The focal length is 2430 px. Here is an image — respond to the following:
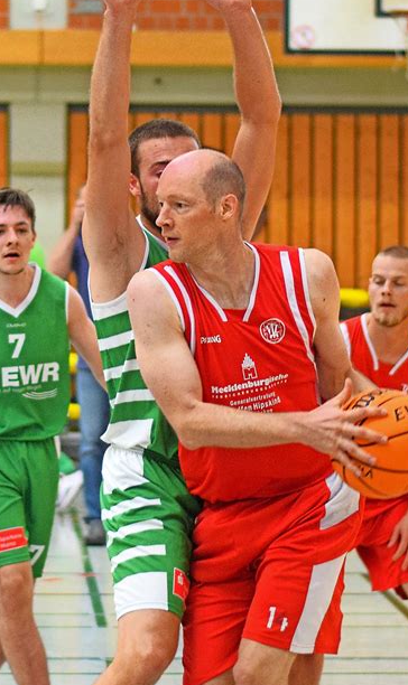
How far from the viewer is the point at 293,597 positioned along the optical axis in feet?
19.1

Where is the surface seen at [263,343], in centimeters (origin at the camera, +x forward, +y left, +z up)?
(574, -14, 0)

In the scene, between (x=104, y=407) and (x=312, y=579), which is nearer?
(x=312, y=579)

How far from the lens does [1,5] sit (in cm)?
2329

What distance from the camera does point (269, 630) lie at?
573 cm

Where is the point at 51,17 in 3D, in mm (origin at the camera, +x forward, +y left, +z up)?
(23283, 1467, 3123)

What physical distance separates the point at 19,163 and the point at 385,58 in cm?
364

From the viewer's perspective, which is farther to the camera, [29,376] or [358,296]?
[358,296]

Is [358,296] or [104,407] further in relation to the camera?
[358,296]

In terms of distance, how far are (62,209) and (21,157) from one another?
2.10ft

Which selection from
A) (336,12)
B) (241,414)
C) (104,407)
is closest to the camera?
(241,414)

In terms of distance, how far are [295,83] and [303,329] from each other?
58.2ft

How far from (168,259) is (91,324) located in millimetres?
2518

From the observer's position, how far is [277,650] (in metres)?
5.72

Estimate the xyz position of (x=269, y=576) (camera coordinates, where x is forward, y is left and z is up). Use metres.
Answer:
(5.85, -0.16, -0.56)

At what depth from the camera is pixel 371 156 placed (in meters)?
23.8

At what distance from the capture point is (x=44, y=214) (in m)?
23.4

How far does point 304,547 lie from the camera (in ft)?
19.4

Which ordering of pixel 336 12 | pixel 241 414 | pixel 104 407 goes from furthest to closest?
pixel 336 12
pixel 104 407
pixel 241 414

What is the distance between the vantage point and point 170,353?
5.60 metres

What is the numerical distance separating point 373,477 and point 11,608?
8.24 ft

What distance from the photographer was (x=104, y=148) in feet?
20.1

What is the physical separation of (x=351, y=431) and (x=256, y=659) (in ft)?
2.29
